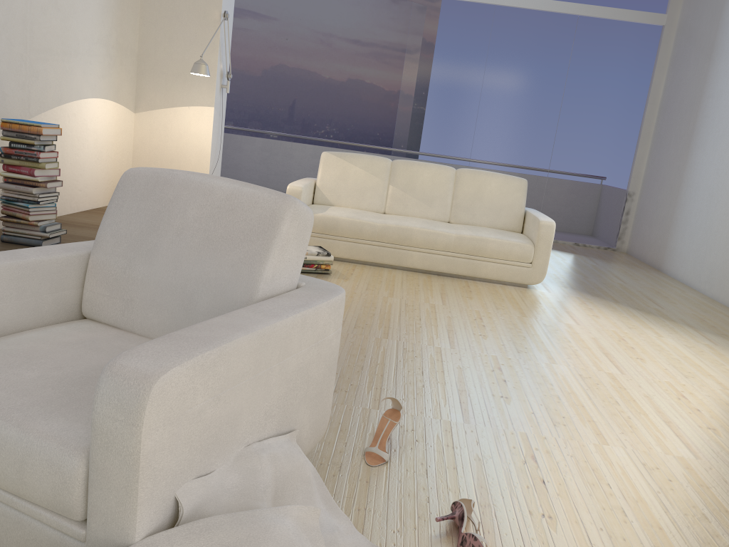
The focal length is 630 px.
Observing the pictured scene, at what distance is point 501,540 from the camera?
1743mm

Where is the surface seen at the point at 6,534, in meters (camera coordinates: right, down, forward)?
(-0.76, 0.55, 1.34)

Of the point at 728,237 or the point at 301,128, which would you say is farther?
the point at 301,128

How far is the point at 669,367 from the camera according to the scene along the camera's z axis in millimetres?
3507

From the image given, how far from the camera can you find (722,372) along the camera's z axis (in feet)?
11.7

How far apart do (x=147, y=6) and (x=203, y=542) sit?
526 cm

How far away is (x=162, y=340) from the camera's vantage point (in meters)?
1.29

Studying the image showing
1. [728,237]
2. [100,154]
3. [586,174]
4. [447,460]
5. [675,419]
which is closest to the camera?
[447,460]

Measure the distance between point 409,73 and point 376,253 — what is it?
11.8 ft

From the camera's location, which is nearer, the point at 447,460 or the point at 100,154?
the point at 447,460

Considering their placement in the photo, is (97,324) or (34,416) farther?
(97,324)

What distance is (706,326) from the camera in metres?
4.61

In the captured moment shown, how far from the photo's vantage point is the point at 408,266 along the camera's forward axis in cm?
512

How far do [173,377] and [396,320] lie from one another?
8.45ft

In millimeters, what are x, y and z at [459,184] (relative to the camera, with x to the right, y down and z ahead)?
(840, -783, 5578)

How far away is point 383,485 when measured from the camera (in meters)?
1.94

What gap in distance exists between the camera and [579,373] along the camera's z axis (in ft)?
10.5

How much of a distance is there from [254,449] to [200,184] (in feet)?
2.60

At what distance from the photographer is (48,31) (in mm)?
4151

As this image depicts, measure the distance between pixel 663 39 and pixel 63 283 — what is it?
7706mm

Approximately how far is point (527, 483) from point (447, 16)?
6.79 m

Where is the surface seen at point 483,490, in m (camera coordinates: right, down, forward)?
(0.37, 0.68, 1.99)

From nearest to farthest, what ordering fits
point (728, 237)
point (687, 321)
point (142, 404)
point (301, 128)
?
1. point (142, 404)
2. point (687, 321)
3. point (728, 237)
4. point (301, 128)
